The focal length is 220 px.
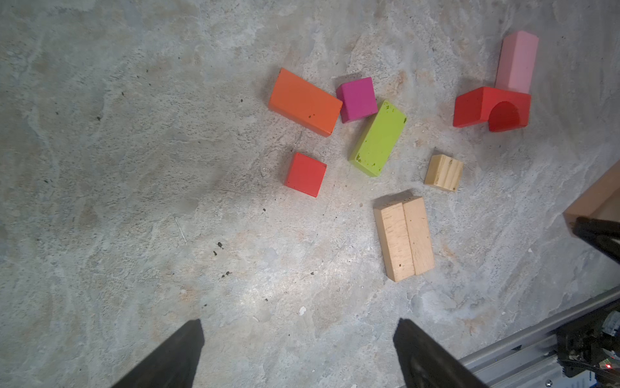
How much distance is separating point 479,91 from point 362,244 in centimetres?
17.9

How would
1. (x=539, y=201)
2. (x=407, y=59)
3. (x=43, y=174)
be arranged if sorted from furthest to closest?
(x=539, y=201), (x=407, y=59), (x=43, y=174)

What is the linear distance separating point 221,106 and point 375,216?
0.177 m

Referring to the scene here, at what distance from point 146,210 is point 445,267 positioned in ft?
1.041

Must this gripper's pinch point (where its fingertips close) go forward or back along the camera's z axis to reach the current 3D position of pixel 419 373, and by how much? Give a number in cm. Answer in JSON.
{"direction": "back", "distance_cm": 1.7}

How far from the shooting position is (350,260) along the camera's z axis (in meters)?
0.228

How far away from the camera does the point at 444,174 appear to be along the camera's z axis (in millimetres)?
224

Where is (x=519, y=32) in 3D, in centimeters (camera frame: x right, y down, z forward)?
(22.8, -16.8, 22.3)

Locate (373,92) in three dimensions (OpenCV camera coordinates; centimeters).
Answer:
(6.8, -9.7, 19.7)

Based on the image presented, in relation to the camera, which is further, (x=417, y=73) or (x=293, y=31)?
(x=417, y=73)

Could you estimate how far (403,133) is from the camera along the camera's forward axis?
0.225 metres

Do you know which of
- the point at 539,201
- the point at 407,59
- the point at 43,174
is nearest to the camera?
the point at 43,174

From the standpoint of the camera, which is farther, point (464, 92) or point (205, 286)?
point (464, 92)

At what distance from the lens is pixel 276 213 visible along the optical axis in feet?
0.674

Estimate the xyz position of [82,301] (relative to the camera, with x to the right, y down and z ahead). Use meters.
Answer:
(-0.180, 0.073, 0.179)

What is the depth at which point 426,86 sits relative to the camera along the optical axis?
224 mm

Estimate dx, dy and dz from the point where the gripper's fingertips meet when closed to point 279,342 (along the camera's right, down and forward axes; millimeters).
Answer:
(-18, 78, 127)

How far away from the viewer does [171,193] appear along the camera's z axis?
0.185 m

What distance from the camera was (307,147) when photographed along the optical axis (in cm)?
20.5

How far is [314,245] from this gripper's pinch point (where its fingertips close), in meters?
0.125

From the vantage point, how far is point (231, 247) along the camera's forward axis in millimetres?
200

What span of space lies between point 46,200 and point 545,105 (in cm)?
51.2

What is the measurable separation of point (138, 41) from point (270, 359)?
28.7cm

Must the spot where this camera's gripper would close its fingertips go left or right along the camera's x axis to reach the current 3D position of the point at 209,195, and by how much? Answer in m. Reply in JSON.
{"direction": "left", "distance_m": 0.078}

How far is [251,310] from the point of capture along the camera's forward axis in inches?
8.29

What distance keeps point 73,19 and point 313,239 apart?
247mm

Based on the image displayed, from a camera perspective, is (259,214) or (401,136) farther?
(401,136)
